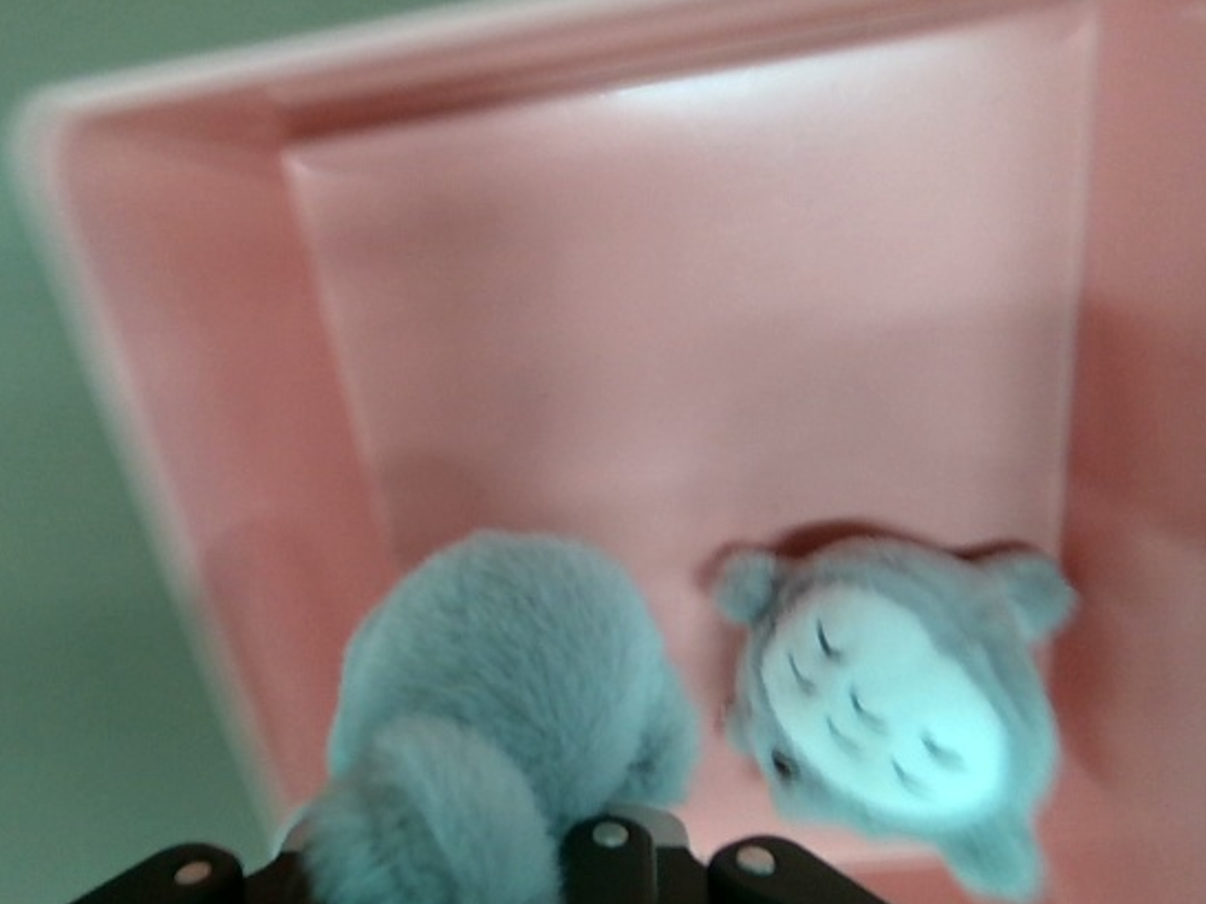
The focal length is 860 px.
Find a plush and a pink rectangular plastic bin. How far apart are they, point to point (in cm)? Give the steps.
Plush: pixel (894, 717), depth ≈ 22.8 cm
Pink rectangular plastic bin: pixel (673, 265), depth ≈ 25.0 cm
Difference in the image plane ≈ 13.8 cm
Depth difference = 25.0 - 22.8 = 2.2 cm
Total distance = sqrt(difference in the image plane^2 + depth difference^2) = sqrt(13.8^2 + 2.2^2) = 14.0 cm
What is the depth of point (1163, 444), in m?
0.214
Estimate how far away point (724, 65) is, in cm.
22.6
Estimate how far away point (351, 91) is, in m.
0.232
